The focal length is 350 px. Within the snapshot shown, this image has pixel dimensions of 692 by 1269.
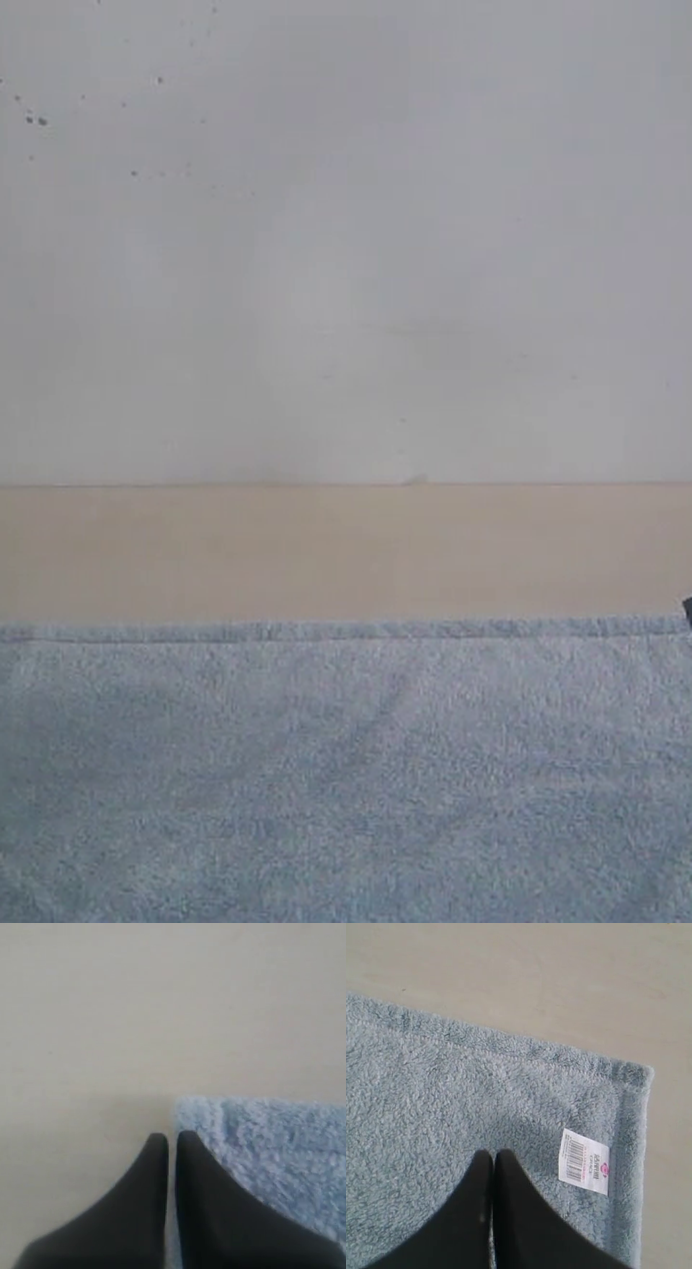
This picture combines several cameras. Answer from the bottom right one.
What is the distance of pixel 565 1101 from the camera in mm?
239

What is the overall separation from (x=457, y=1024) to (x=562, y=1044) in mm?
76

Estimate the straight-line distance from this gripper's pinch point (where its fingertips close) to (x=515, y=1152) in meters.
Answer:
0.103

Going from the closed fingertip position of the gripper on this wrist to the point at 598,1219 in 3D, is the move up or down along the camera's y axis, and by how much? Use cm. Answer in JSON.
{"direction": "down", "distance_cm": 4.8}

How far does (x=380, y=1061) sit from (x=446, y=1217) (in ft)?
0.559

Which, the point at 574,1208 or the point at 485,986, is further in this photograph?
the point at 485,986

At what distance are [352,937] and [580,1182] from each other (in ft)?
0.750

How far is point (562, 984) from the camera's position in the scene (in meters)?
0.271

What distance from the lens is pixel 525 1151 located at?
0.226 metres

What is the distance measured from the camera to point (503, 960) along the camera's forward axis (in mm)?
267

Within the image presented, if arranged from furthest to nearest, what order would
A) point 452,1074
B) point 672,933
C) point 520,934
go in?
point 672,933 → point 520,934 → point 452,1074

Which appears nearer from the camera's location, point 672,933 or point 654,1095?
point 654,1095

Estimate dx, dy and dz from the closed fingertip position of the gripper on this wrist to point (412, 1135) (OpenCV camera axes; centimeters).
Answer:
(-5.7, -0.3, 9.3)

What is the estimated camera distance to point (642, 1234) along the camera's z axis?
228 millimetres

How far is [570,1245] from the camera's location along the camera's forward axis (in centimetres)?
6.9

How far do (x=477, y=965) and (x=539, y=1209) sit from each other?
21.9 centimetres

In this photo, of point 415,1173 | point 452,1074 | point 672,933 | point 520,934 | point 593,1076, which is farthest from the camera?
point 672,933

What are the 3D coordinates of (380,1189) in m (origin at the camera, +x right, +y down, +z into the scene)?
(-0.079, 0.054, 0.202)

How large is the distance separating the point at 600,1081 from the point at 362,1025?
16.5 centimetres

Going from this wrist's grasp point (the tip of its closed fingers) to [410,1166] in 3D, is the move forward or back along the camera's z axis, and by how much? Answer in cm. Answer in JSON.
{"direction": "forward", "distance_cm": 8.8}

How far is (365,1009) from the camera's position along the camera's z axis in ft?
0.753

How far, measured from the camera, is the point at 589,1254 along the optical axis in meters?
0.066

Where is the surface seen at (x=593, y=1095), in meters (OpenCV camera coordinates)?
(0.050, 0.000, 0.246)

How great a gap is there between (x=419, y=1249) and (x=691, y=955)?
327 millimetres

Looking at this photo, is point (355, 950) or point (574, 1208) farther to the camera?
point (355, 950)

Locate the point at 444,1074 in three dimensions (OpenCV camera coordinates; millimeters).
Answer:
(-48, -14, 229)

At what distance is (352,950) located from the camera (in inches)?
9.55
